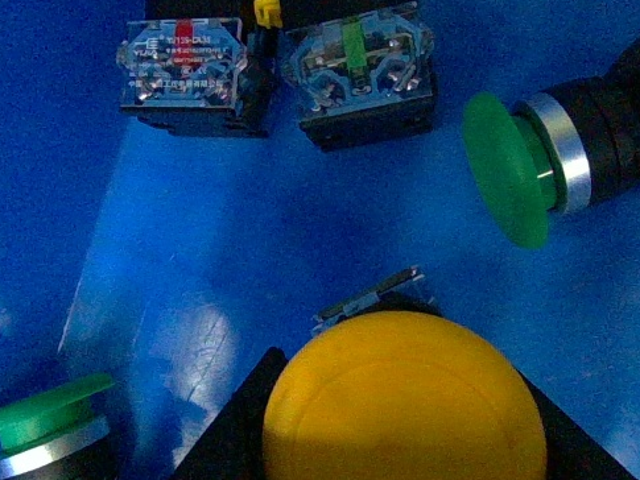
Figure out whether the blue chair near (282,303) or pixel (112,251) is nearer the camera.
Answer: Not in this picture.
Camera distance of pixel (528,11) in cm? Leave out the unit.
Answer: 14.3
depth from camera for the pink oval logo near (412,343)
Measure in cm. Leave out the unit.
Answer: Not in frame.
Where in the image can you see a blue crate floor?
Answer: (37,121)
